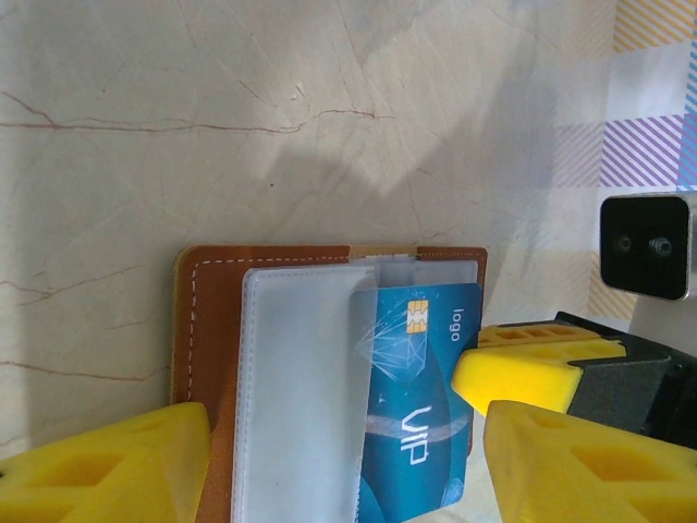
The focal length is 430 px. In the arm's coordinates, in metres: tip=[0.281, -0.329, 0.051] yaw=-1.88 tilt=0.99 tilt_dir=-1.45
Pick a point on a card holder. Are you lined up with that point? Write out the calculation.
Card holder: pixel (212, 328)
Spot straight below the gripper: (274, 401)
Gap right in the picture ≈ -0.015 m
Gap up in the picture ≈ 0.021 m
Picture right, in the arm's axes = (cos(yaw), sin(yaw)) = (cos(-1.88), sin(-1.88)) = (-0.304, -0.953)
Picture up, in the arm's axes = (-sin(yaw), cos(yaw)) = (0.953, -0.304)
Move = gap right × picture right + gap up × picture up = -0.015 × (-0.304, -0.953) + 0.021 × (0.953, -0.304) = (0.025, 0.008) m
Goal = tip + move = (0.281, -0.329) + (0.025, 0.008) = (0.306, -0.321) m
Length of the move = √(0.025² + 0.008²) = 0.026 m
Lined up (within 0.02 m)? 0.026 ≥ 0.02, so no
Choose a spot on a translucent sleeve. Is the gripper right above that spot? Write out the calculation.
Translucent sleeve: pixel (300, 393)
Spot straight below the gripper: (274, 401)
Gap right in the picture ≈ 0.009 m
Gap up in the picture ≈ 0.000 m
Picture right, in the arm's axes = (cos(yaw), sin(yaw)) = (cos(-1.88), sin(-1.88)) = (-0.304, -0.953)
Picture up, in the arm's axes = (-sin(yaw), cos(yaw)) = (0.953, -0.304)
Move = gap right × picture right + gap up × picture up = 0.009 × (-0.304, -0.953) + 0.000 × (0.953, -0.304) = (-0.003, -0.009) m
Goal = tip + move = (0.281, -0.329) + (-0.003, -0.009) = (0.278, -0.338) m
Length of the move = √((-0.003)² + (-0.009)²) = 0.009 m
Lined up (within 0.02 m)? 0.009 < 0.02, so yes
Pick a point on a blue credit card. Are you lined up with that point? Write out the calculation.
Blue credit card: pixel (419, 414)
Spot straight below the gripper: (274, 401)
Gap right in the picture ≈ 0.058 m
Gap up in the picture ≈ -0.023 m
Picture right, in the arm's axes = (cos(yaw), sin(yaw)) = (cos(-1.88), sin(-1.88)) = (-0.304, -0.953)
Picture up, in the arm's axes = (-sin(yaw), cos(yaw)) = (0.953, -0.304)
Move = gap right × picture right + gap up × picture up = 0.058 × (-0.304, -0.953) + (-0.023) × (0.953, -0.304) = (-0.040, -0.048) m
Goal = tip + move = (0.281, -0.329) + (-0.040, -0.048) = (0.241, -0.377) m
Length of the move = √((-0.040)² + (-0.048)²) = 0.062 m
Lined up (within 0.02 m)? 0.062 ≥ 0.02, so no
